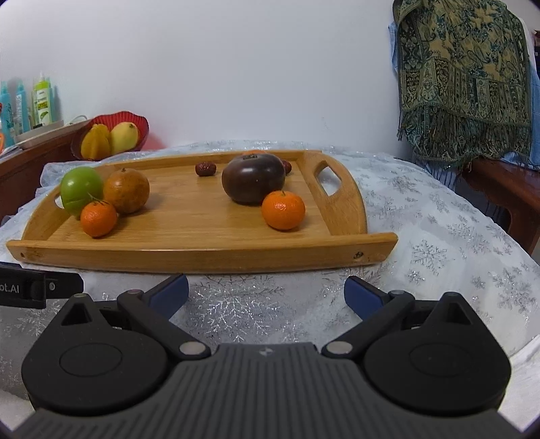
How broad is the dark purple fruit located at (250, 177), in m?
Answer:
0.065
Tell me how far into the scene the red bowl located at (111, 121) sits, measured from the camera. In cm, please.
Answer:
60.2
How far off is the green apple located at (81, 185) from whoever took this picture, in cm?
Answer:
21.9
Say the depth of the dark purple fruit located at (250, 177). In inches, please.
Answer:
9.5
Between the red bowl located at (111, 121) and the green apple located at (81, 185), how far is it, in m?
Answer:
0.525
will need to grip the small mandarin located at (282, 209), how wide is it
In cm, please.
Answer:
3.8
